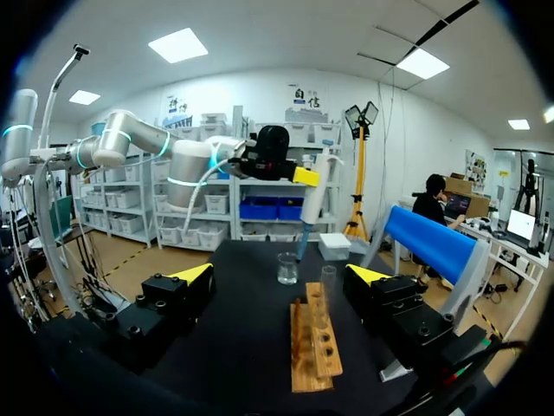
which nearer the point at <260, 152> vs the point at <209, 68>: the point at <260, 152>
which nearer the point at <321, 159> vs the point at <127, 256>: the point at <321, 159>
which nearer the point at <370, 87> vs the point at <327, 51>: the point at <327, 51>
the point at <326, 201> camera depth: 2.48m
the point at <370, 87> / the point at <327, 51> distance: 0.96m
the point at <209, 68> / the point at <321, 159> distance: 2.86m
